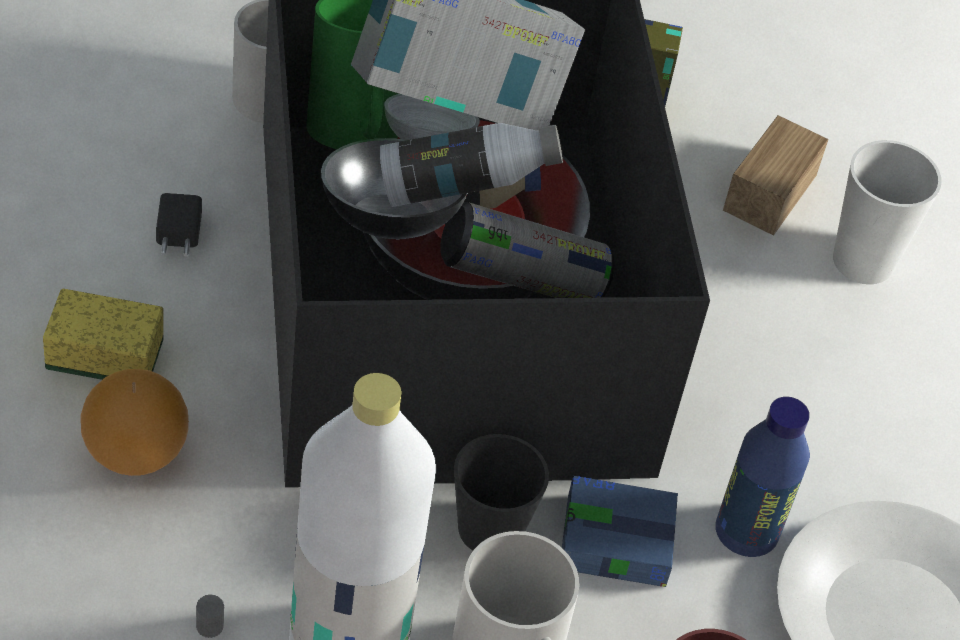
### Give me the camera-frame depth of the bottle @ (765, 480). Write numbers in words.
One hundred fifty-eight centimetres.

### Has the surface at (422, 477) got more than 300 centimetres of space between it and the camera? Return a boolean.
False

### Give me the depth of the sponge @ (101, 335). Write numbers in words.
One hundred sixty-seven centimetres.

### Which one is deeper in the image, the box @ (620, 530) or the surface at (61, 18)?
The surface at (61, 18).

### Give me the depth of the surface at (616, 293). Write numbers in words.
One hundred eighty-one centimetres.

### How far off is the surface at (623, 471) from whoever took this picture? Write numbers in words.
One hundred sixty-eight centimetres.

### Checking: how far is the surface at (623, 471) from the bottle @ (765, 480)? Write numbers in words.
Fourteen centimetres.

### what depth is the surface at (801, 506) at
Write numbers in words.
One hundred sixty-nine centimetres.

